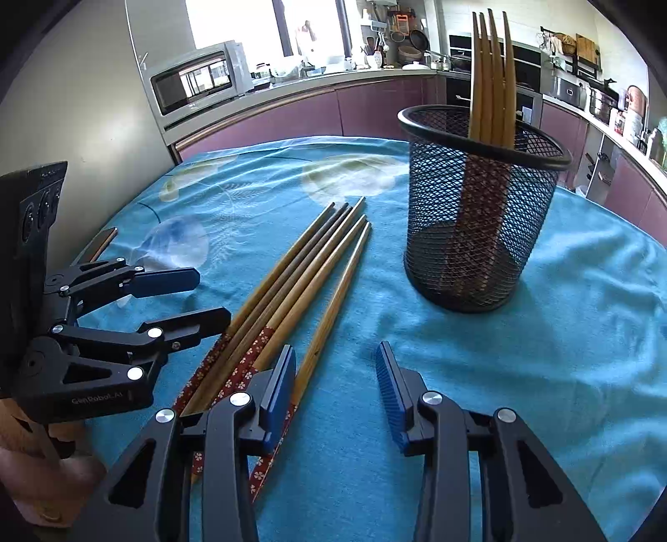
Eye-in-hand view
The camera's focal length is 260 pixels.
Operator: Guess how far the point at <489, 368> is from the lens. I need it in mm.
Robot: The depth is 111mm.
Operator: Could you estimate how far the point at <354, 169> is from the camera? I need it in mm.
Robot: 270mm or so.
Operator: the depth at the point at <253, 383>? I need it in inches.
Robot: It's about 3.7in away.
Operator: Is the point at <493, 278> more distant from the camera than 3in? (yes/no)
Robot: Yes
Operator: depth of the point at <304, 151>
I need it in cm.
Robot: Around 32.1cm.
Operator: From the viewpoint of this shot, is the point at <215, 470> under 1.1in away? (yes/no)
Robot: No
